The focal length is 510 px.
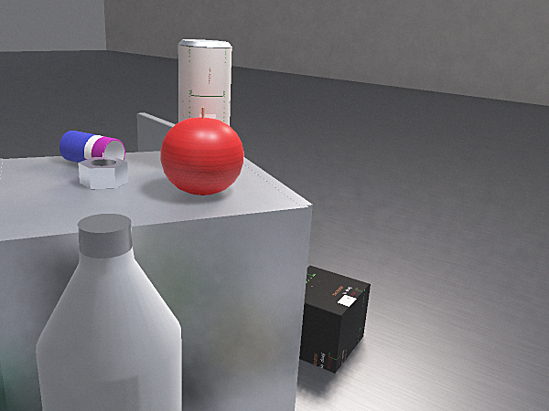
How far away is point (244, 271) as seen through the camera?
0.457 metres

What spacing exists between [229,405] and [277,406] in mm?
58

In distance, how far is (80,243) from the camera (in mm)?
295

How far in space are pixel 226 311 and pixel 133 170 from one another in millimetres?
186

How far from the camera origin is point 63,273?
388mm

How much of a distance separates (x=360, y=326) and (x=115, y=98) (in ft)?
7.309

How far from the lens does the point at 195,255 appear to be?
431mm

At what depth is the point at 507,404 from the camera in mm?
629

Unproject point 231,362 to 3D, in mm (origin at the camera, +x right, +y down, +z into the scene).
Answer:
(-40, 149, 486)

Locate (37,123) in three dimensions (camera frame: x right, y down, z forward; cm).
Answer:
(-90.4, -31.2, 194.7)

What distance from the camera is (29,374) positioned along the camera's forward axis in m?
0.404

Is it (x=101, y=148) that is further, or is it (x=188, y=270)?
(x=101, y=148)

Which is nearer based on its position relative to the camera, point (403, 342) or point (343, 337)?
point (343, 337)

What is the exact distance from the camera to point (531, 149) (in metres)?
2.033

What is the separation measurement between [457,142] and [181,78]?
69.95 inches

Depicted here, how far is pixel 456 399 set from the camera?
63.1 centimetres

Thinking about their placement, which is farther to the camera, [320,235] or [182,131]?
[320,235]
